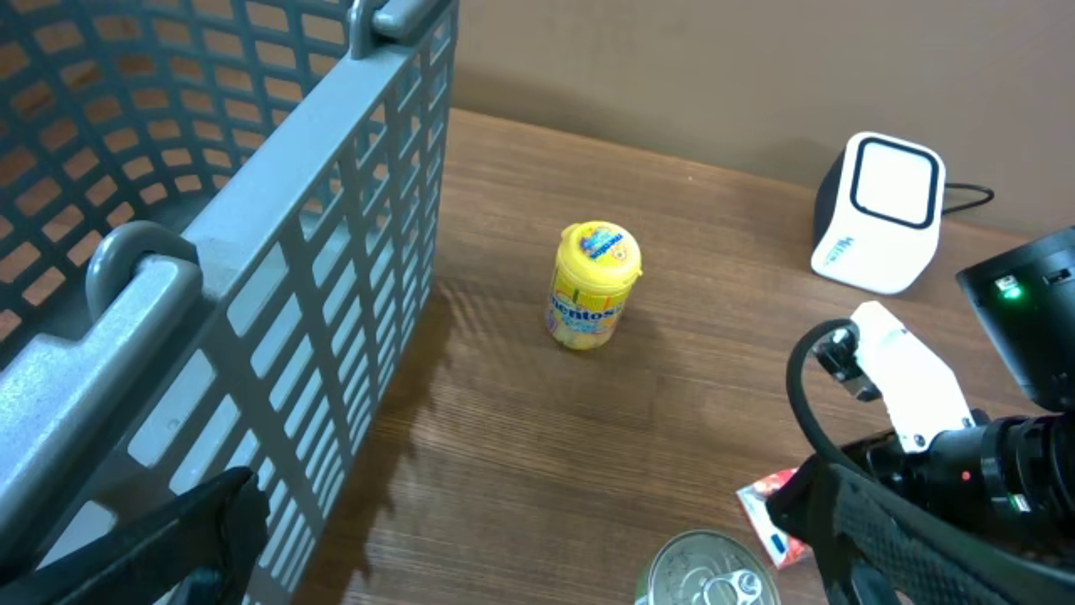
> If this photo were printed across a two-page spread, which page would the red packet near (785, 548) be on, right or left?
Right.
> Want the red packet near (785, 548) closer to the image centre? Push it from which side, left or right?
Right.
